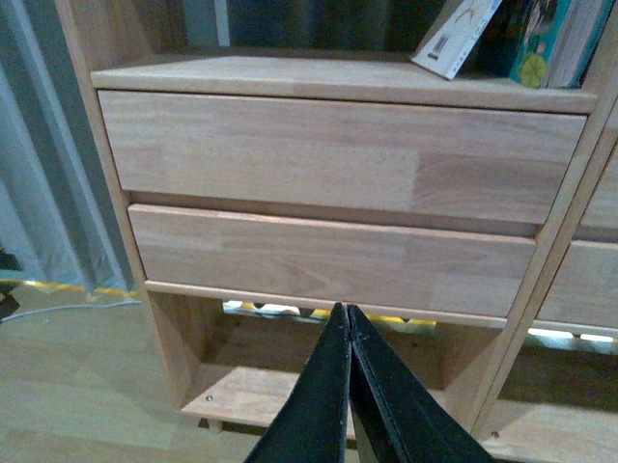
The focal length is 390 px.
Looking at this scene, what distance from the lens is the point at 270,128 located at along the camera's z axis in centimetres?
44.3

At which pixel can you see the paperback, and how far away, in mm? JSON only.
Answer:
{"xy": [456, 39], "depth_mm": 444}

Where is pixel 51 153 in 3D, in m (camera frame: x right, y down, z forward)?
(-0.673, -0.217, 1.001)

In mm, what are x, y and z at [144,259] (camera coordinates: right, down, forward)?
(-249, 35, 583)

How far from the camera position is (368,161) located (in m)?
0.448

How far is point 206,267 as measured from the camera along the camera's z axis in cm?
57.1

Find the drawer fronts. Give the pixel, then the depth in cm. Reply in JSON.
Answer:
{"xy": [328, 154], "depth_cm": 45.0}

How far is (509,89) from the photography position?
405mm

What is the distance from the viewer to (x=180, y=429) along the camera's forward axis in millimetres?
849

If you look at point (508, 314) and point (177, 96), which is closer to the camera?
point (177, 96)

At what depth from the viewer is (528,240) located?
481mm

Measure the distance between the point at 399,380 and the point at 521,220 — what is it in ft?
1.518

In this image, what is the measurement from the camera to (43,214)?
1132 millimetres

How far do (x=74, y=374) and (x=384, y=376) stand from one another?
113.4 centimetres

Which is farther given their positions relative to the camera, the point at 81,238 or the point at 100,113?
the point at 81,238

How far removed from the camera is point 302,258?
53.6 centimetres

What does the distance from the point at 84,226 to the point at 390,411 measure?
1.288m

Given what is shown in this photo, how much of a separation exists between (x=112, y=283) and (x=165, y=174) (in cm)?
92.8

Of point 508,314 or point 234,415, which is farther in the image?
point 234,415
